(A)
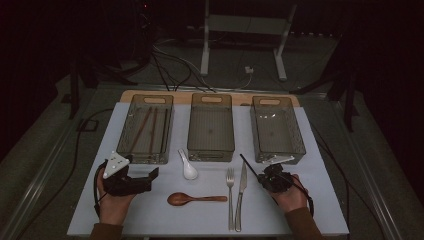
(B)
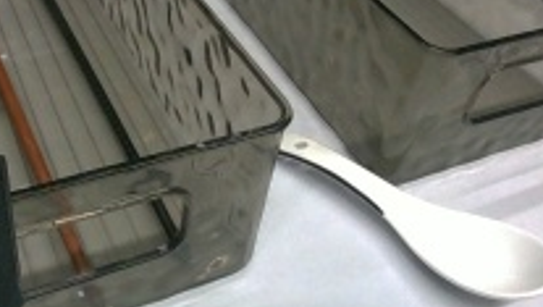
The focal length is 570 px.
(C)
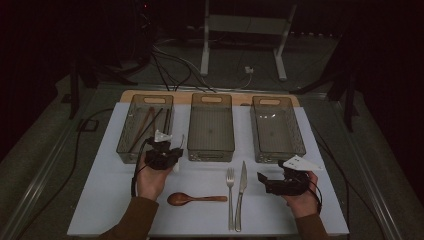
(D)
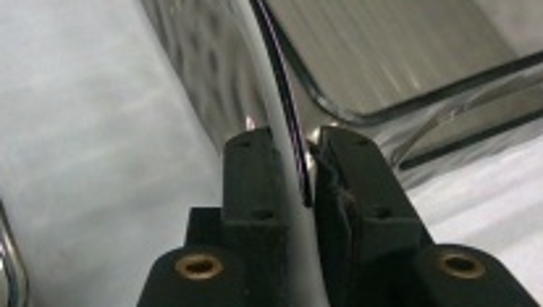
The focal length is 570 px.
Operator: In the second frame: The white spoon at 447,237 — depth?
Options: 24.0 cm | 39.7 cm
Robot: 24.0 cm
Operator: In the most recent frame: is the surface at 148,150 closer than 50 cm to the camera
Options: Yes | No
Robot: Yes
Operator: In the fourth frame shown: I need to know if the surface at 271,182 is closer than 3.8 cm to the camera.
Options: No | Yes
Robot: No
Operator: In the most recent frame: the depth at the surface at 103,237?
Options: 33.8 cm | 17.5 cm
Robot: 17.5 cm
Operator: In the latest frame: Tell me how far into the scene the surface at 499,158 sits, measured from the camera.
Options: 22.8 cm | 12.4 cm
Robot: 22.8 cm
